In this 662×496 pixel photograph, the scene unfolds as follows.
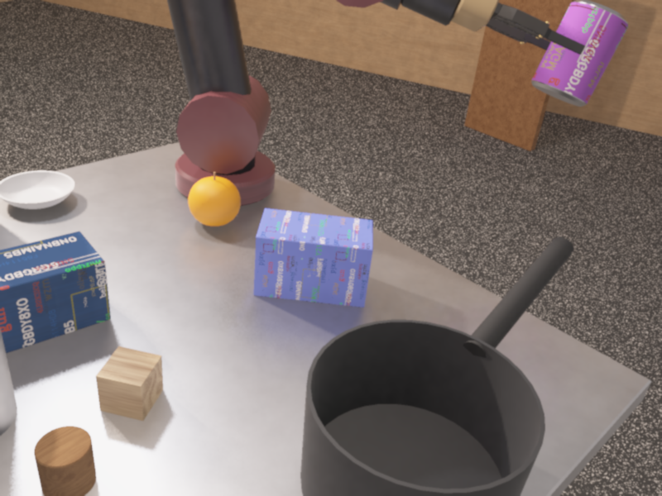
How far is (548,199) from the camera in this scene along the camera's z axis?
8.402ft

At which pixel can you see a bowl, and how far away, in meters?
[35, 189], 0.849 meters

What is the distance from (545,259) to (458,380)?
5.75 inches

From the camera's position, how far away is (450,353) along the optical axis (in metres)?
0.536

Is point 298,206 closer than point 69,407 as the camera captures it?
No

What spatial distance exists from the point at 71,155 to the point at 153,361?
7.142ft

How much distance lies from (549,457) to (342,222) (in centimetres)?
31.3

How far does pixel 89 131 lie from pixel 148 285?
87.90 inches

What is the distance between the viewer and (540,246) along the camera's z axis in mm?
2224

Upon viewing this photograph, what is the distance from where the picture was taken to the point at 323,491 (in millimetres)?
442

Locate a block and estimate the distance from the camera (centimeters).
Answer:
(130, 383), 51.7 centimeters

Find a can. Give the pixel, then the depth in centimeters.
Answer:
(587, 67), 76.9 centimeters

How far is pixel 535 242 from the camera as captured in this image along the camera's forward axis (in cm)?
224.6

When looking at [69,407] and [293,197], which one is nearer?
[69,407]

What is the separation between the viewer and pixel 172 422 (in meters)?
0.538

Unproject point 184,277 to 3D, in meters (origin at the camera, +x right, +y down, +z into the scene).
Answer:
(-0.163, 0.033, 0.718)

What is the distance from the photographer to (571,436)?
56.8 cm

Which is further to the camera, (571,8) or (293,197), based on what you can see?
(293,197)

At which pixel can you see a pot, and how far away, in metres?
(426, 405), 0.570 metres

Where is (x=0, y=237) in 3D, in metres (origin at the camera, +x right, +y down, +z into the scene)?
(-0.387, -0.012, 0.751)

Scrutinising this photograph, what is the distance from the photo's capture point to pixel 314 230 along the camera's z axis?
2.250 feet
